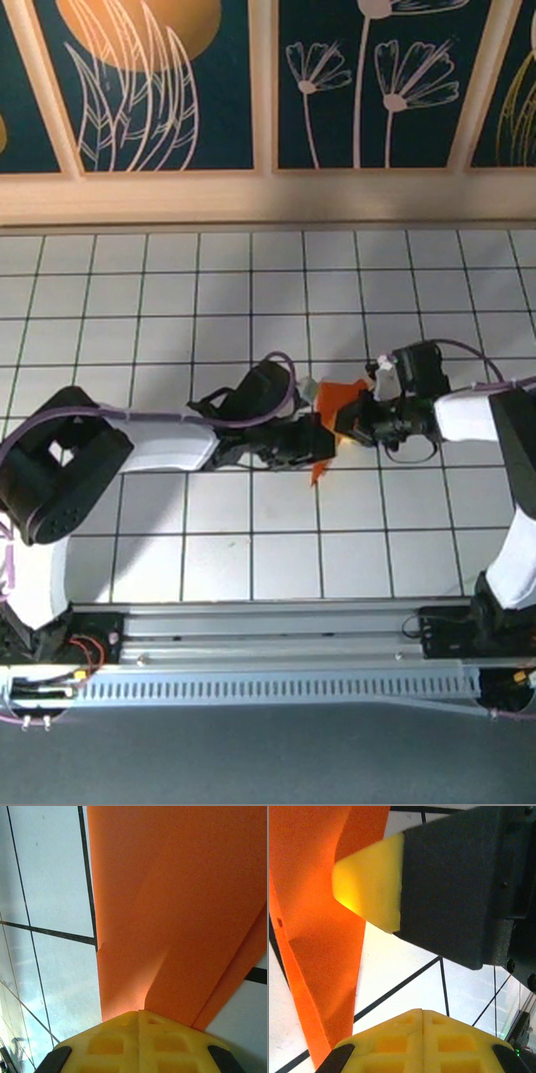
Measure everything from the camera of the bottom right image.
Operator: how far is the paper at pixel (307, 889) off the gripper centerline, left or right? Answer in cm. Answer in a sentence.
Robot: The lateral shift required before the jaws line up with the paper at pixel (307, 889) is 5 cm to the left.
Operator: how far in front of the tool tip is the paper at pixel (307, 889), along the approach
Answer in cm. Answer in a sentence.
Robot: Counting only the direction the gripper points, the paper at pixel (307, 889) is ahead of the jaw tips by 2 cm.
Operator: gripper cam: up or down to line up with the paper at pixel (307, 889)? Answer in a sentence.
Robot: To point right at the paper at pixel (307, 889), the image-frame shift for the gripper is up.
